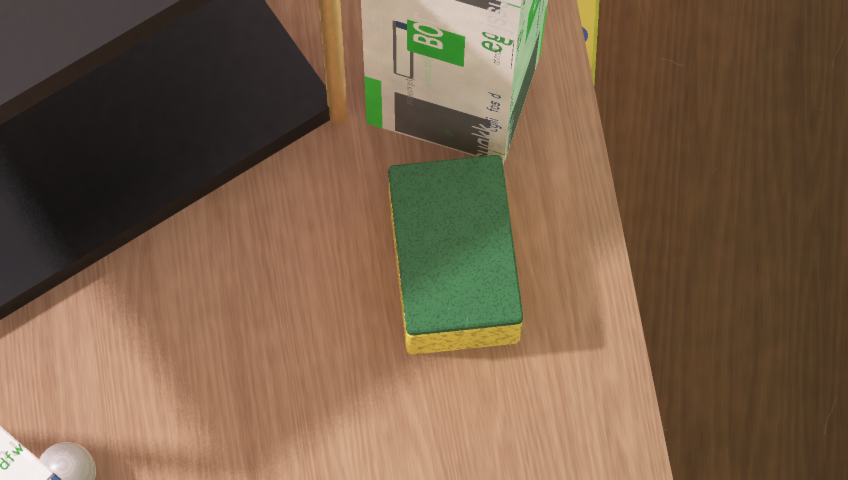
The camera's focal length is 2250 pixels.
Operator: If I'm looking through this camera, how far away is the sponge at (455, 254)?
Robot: 1096 millimeters
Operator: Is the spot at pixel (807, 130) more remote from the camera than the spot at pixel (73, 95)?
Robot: Yes
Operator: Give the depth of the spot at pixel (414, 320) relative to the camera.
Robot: 1084 millimeters
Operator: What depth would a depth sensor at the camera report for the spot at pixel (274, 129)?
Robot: 1142 millimeters
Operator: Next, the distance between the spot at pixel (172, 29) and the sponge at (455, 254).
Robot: 197 millimeters
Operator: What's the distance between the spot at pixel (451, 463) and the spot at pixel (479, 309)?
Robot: 78 millimeters
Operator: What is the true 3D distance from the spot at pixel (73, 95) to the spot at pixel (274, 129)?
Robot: 105 millimeters
